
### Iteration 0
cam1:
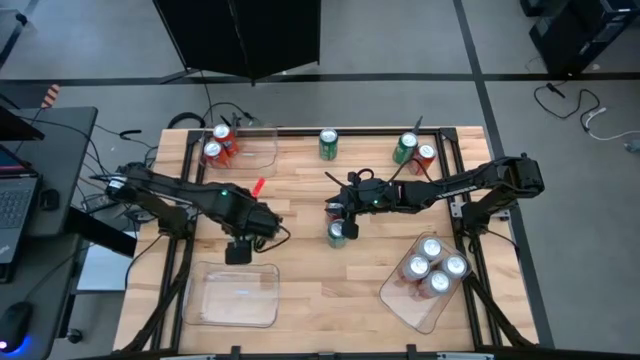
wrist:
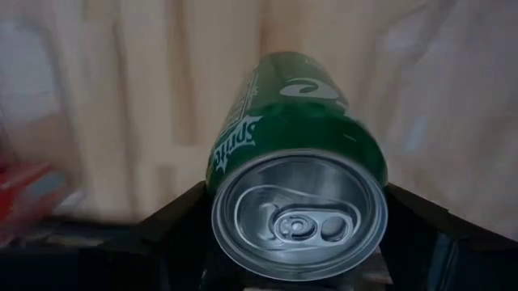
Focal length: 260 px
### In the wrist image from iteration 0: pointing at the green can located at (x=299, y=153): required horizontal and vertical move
1 mm to the right and 27 mm up.


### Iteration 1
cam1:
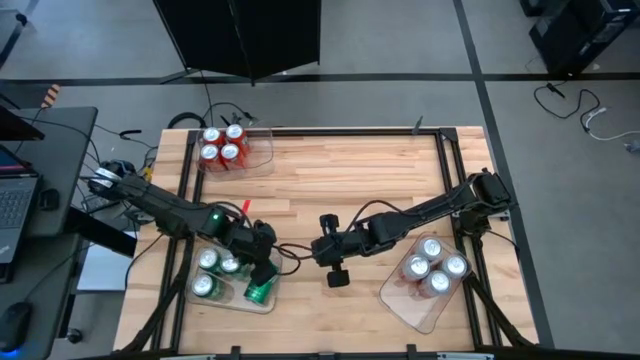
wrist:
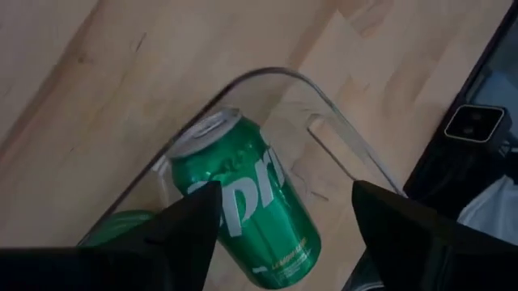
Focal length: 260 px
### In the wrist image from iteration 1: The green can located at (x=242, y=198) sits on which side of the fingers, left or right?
Left.

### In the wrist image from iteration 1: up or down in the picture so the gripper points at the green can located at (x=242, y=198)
Down.

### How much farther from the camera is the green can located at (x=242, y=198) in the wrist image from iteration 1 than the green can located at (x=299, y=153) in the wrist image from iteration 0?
66 mm.

